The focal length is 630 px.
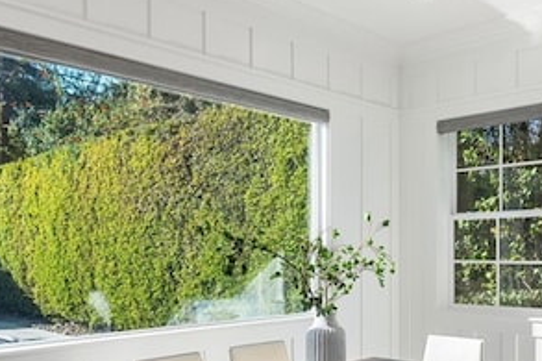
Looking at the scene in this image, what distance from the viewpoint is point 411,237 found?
493cm

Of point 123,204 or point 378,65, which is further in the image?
point 378,65

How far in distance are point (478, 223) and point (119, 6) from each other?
2865mm

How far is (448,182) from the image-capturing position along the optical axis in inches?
191

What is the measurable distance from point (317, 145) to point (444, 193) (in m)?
1.10

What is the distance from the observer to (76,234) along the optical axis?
3.45m

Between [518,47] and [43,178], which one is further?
[518,47]

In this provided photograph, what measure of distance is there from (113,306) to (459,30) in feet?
9.98

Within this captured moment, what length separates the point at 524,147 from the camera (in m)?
4.37

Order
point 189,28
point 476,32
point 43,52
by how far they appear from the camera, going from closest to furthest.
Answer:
point 43,52 → point 189,28 → point 476,32

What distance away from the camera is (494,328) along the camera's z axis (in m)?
4.31

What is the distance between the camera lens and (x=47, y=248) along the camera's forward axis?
3361 mm

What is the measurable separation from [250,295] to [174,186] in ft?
3.00

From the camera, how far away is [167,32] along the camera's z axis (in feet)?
12.1

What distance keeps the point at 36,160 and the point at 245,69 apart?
138 centimetres

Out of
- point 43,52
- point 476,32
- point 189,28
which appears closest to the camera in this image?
point 43,52

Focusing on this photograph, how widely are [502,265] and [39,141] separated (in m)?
3.15

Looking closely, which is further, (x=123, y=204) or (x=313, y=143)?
(x=313, y=143)

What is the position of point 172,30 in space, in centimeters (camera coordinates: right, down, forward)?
(-53, -82, 372)

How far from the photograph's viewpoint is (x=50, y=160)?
3.42 metres

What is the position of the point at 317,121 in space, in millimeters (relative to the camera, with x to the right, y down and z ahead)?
(340, -407, 4515)

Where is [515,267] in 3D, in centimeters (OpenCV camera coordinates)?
(176, 62, 432)

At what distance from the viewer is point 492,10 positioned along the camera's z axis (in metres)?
4.19
